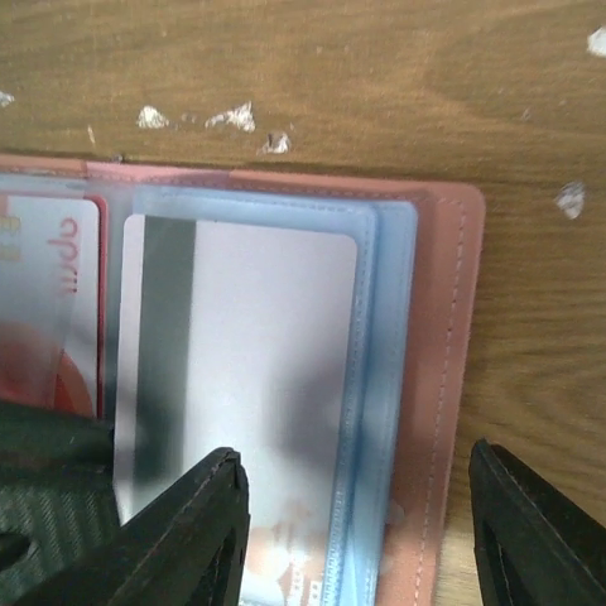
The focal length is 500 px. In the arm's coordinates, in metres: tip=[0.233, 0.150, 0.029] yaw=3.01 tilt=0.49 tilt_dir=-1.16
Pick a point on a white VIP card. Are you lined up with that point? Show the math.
White VIP card: at (235, 316)
Where the gripper would land: (372, 456)
Gap right in the picture: about -0.029 m
Gap up in the picture: about 0.030 m
Picture right, in the arm's axes = (cos(yaw), sin(yaw)) = (cos(3.01), sin(3.01)) = (-0.991, 0.131)
Picture up, in the arm's axes = (-sin(yaw), cos(yaw)) = (-0.131, -0.991)
Move = gap right * picture right + gap up * picture up = -0.029 * (-0.991, 0.131) + 0.030 * (-0.131, -0.991) = (0.025, -0.034) m
Goal = tip + move = (0.233, 0.150) + (0.025, -0.034) = (0.258, 0.116) m
Distance to move = sqrt(0.025^2 + (-0.034)^2) = 0.042 m
Lined up (within 0.02 m)? 0.042 >= 0.02, so no
